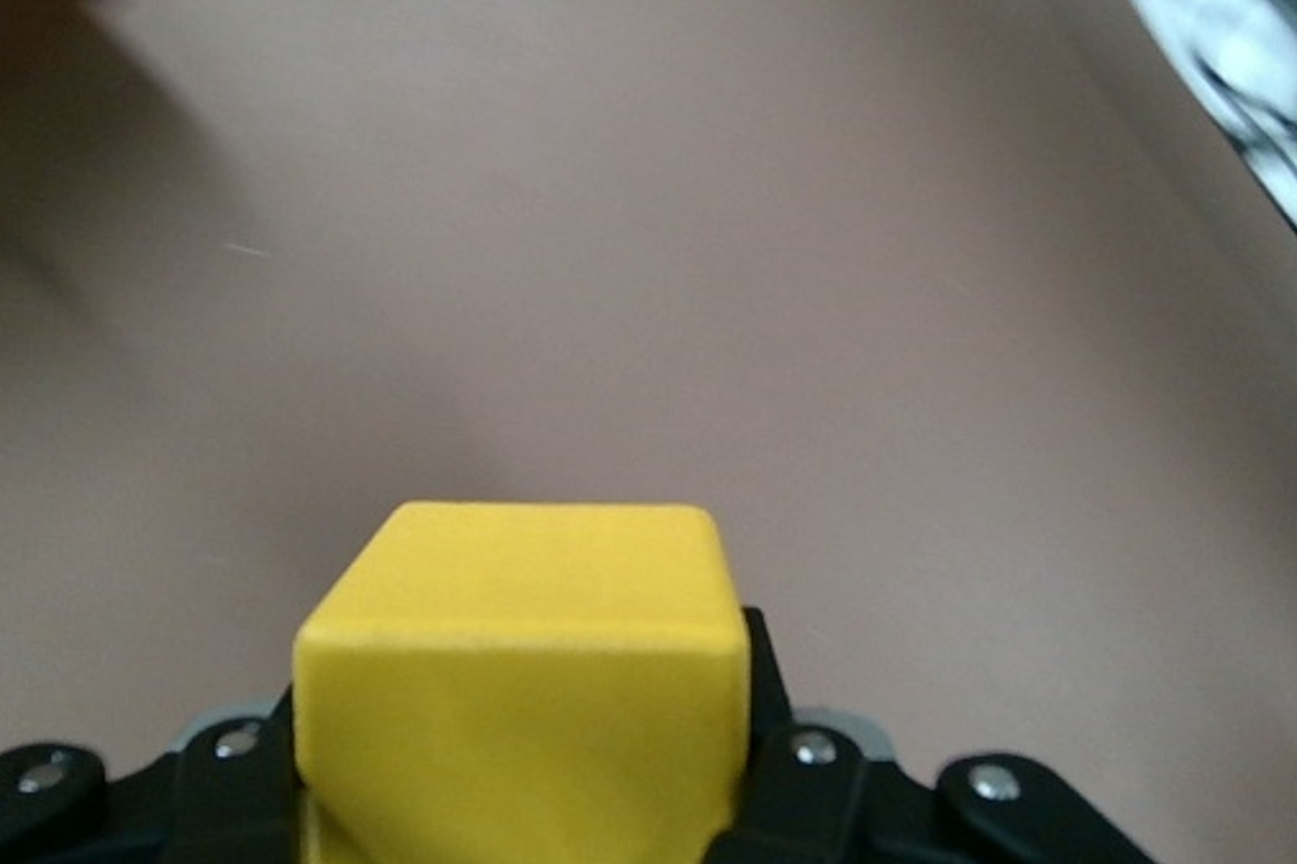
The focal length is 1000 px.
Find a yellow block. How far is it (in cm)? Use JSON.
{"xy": [524, 672], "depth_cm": 10.6}
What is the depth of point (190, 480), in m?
0.452
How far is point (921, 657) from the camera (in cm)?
50.7
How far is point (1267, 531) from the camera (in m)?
0.532
